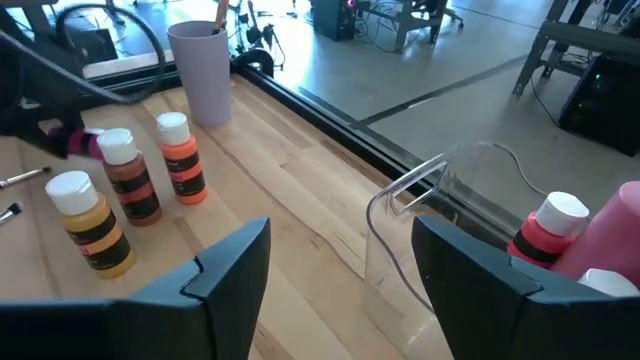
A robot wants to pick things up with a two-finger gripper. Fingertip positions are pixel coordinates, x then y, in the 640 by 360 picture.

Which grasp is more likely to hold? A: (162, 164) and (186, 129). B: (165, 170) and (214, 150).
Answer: A

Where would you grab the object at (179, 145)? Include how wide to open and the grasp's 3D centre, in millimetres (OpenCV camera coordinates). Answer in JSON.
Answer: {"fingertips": [[152, 136], [207, 154]], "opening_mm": 69, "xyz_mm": [-140, -32, 325]}

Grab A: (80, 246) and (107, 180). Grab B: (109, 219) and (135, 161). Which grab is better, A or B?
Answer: A

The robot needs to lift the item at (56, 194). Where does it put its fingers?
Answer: [[44, 230], [121, 196]]

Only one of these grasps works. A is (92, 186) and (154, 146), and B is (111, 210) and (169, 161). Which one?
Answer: A

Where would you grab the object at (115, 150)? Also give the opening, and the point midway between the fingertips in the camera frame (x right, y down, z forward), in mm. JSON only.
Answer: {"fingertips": [[91, 175], [156, 155]], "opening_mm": 55, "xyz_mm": [-178, -10, 297]}

